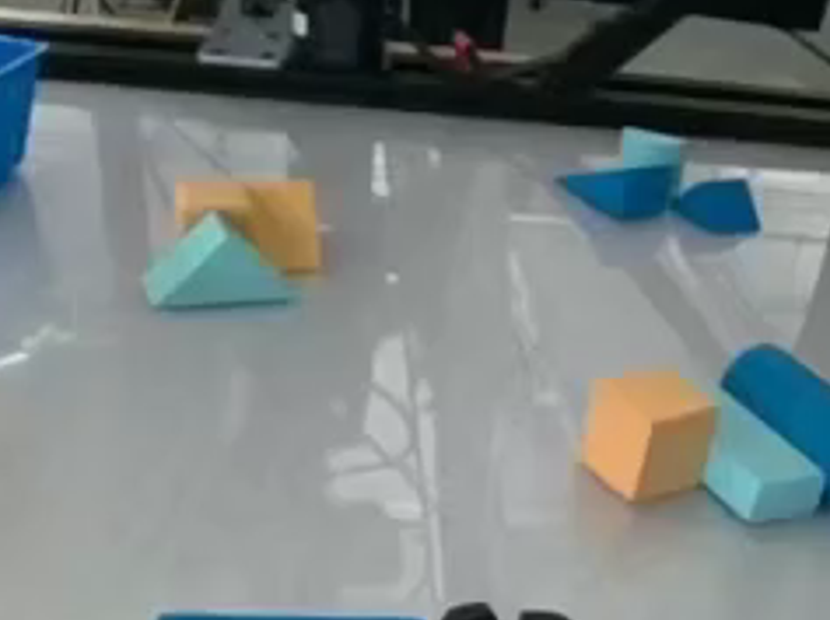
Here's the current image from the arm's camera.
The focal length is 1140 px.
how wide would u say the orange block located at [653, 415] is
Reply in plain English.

My estimate is 49 mm.

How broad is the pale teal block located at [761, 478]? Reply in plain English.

Around 45 mm across.

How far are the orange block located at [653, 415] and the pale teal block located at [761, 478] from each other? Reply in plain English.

~50 mm

